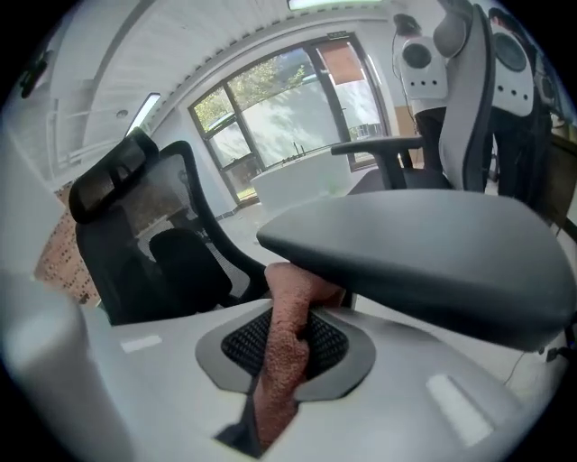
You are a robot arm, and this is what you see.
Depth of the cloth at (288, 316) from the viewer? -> 0.3 feet
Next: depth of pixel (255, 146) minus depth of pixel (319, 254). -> 7.5 feet
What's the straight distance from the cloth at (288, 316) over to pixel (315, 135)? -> 9.1 feet
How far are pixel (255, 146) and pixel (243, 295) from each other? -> 9.2 feet
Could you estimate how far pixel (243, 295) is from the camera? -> 1.1 feet
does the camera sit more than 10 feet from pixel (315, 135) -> no
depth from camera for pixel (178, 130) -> 6.6 feet
